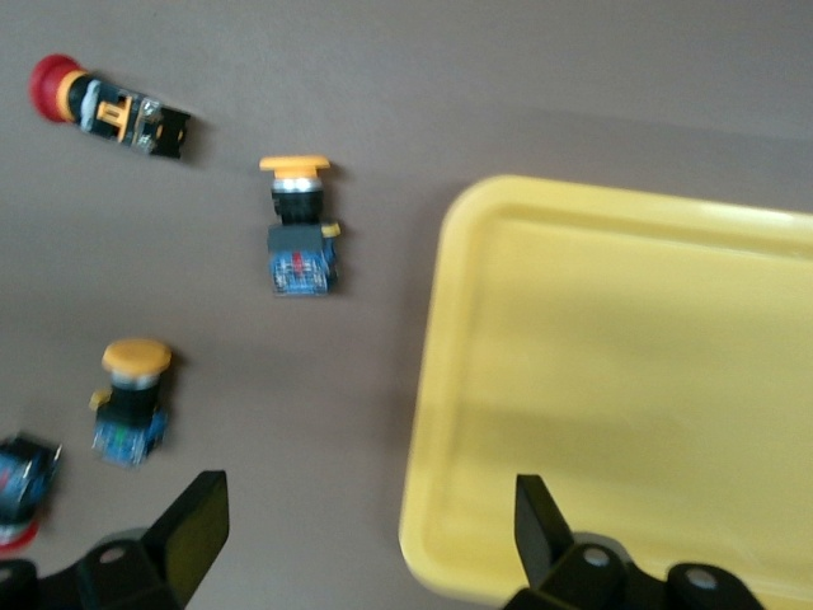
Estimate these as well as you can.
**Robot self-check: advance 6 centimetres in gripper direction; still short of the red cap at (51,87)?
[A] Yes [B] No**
[A]

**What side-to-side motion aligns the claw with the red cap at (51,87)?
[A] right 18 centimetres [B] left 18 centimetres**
[B]

